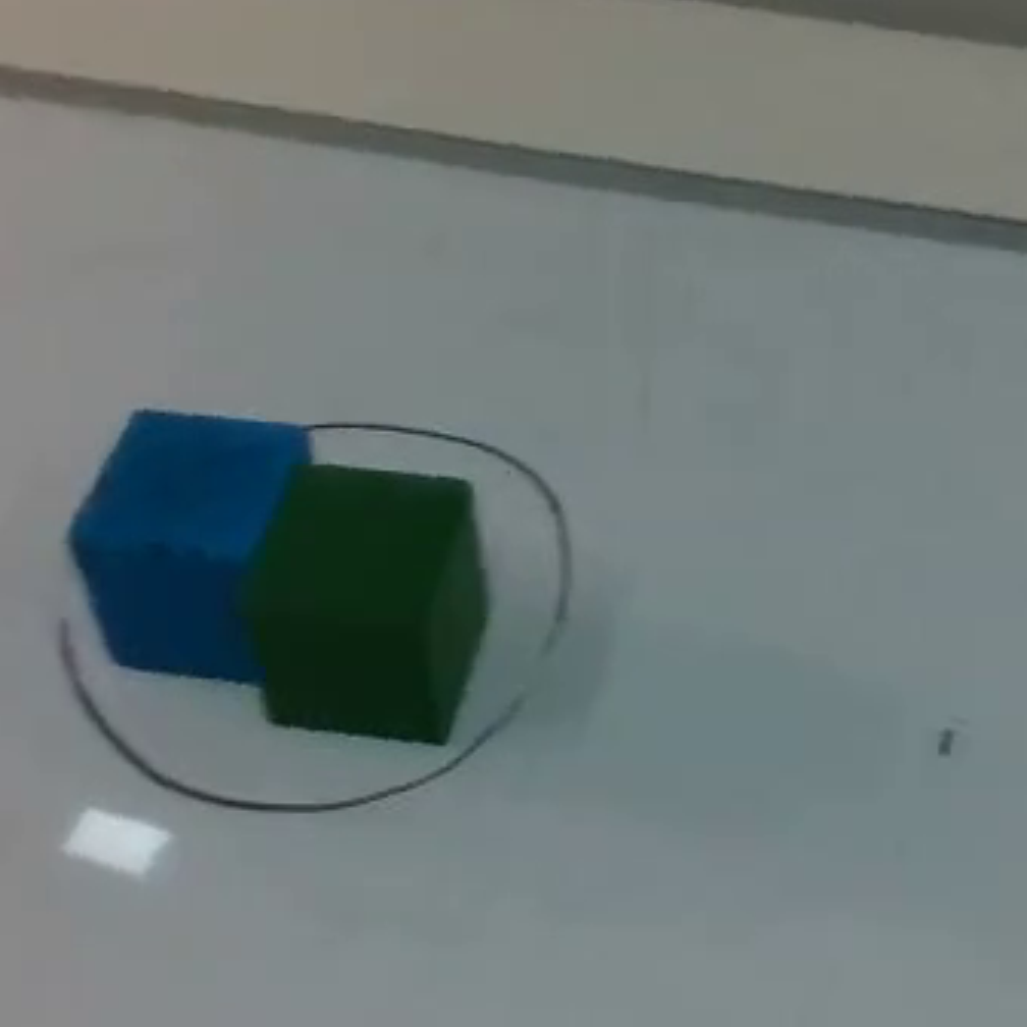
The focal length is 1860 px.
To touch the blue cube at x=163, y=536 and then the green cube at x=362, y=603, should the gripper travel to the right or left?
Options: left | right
right
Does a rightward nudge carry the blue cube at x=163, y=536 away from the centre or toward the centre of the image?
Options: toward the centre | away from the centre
toward the centre
